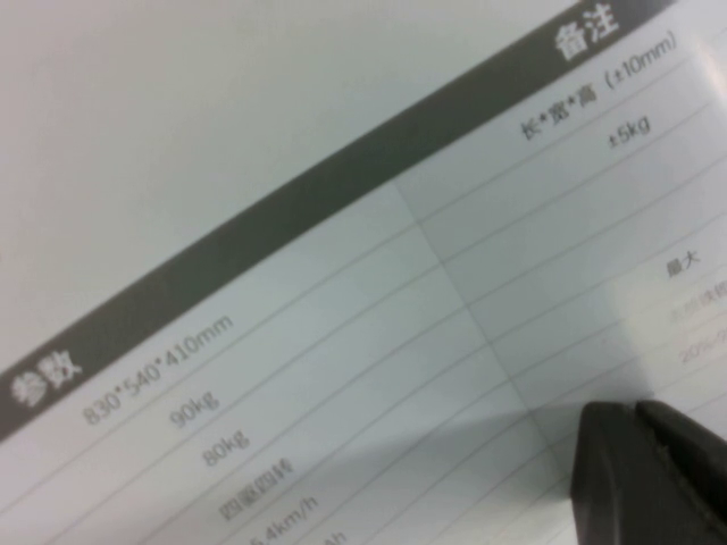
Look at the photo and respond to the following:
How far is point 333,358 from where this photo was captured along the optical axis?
11.2 cm

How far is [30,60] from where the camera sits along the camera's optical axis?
9.7 centimetres

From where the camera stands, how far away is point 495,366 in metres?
0.12

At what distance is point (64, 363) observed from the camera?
0.338 ft

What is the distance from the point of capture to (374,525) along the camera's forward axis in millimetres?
114

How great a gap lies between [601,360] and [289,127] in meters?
0.07

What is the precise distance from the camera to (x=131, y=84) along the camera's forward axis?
9.9 centimetres

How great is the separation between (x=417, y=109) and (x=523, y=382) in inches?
1.92

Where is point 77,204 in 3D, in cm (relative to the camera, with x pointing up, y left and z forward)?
(1.1, 4.1, 10.1)

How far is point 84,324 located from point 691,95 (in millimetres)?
103

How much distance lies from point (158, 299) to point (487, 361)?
5.4cm

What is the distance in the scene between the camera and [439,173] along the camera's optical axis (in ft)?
0.36

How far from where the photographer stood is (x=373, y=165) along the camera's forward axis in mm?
108

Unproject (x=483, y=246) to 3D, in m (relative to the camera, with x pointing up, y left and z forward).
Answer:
(0.006, -0.020, 0.113)

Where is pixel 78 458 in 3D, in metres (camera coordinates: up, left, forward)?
(-0.027, 0.043, 0.106)

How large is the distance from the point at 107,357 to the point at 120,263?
0.01 meters

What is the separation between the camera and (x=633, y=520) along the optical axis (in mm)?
76

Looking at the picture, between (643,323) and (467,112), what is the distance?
47 mm
